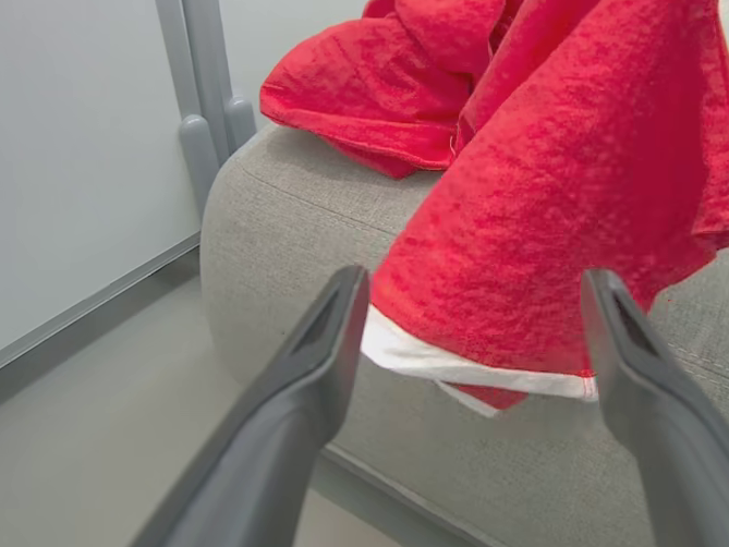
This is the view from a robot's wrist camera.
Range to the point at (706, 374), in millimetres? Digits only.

257

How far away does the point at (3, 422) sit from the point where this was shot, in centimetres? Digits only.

63.4

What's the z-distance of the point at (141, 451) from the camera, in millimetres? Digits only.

601

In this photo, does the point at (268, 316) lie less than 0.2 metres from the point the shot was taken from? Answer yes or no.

no

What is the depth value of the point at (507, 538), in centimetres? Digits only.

37.9

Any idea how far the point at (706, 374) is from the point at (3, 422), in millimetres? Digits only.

685

